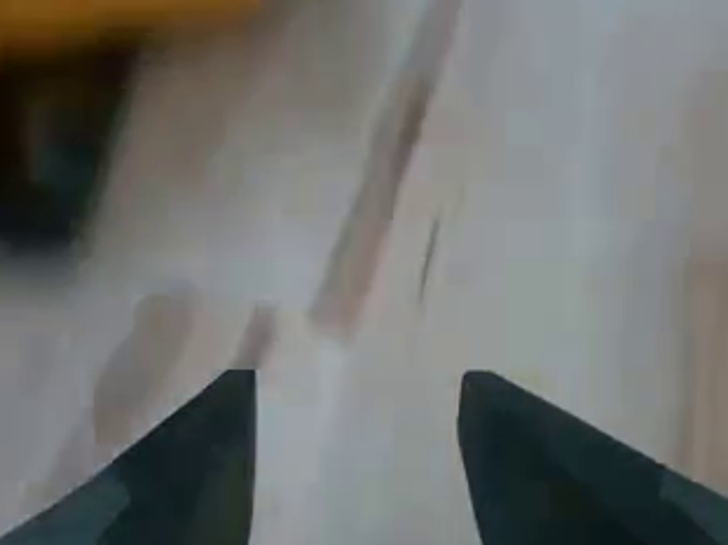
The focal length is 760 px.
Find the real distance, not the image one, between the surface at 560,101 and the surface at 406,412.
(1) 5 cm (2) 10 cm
(2) 10 cm
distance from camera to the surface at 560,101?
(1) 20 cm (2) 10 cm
(1) 20 cm
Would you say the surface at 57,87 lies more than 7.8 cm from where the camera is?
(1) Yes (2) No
(1) Yes
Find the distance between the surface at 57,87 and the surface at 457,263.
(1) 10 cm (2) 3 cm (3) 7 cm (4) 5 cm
(1) 10 cm
